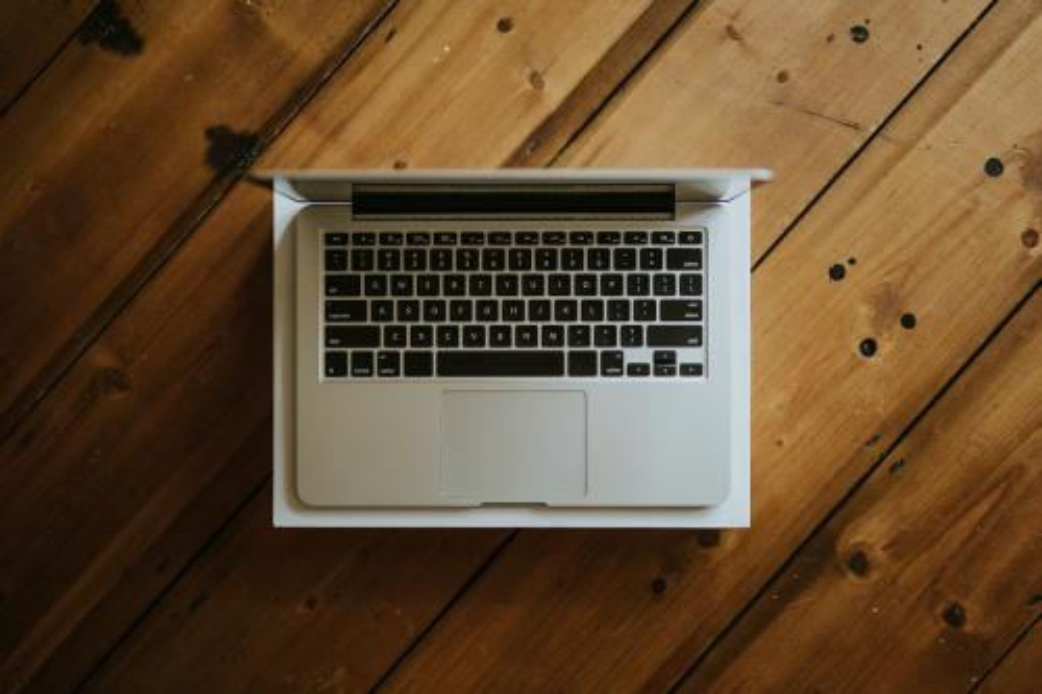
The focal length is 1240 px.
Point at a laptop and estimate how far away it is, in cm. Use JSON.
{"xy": [517, 336], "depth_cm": 89.8}
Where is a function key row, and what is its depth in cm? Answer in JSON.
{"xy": [515, 238], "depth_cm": 90.3}
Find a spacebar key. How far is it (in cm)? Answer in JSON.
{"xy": [501, 363], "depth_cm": 89.6}
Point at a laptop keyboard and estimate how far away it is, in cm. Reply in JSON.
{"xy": [513, 305], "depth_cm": 89.9}
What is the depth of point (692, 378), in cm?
89.6
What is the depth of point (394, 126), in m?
0.94
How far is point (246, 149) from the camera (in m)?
0.95
